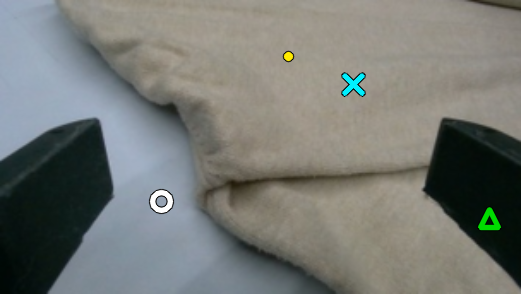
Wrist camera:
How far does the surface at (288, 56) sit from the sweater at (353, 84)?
4.6 cm.
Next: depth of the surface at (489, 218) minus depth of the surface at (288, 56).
-14.3 cm.
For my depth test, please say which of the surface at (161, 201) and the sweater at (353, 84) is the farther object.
The sweater at (353, 84).
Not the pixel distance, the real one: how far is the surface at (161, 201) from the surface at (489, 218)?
12.1 cm.
